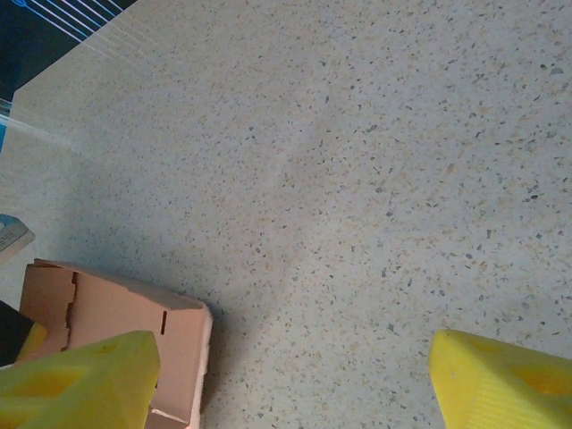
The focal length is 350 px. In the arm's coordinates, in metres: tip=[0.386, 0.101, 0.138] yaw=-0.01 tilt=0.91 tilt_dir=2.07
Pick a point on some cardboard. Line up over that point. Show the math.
Cardboard: pixel (86, 306)
Where the gripper would land: (412, 335)
Error right in the picture ≈ -0.316 m
Error up in the picture ≈ 0.025 m
Picture right, in the arm's axes = (cos(yaw), sin(yaw)) = (cos(-0.01), sin(-0.01)) = (1.000, -0.010)
Picture up, in the arm's axes = (-sin(yaw), cos(yaw)) = (0.010, 1.000)
Move = error right × picture right + error up × picture up = -0.316 × (1.000, -0.010) + 0.025 × (0.010, 1.000) = (-0.316, 0.028) m
Goal = tip + move = (0.386, 0.101) + (-0.316, 0.028) = (0.070, 0.129) m
Length of the move = √((-0.316)² + 0.028²) = 0.317 m
Already lined up (within 0.02 m)? 0.317 ≥ 0.02, so no
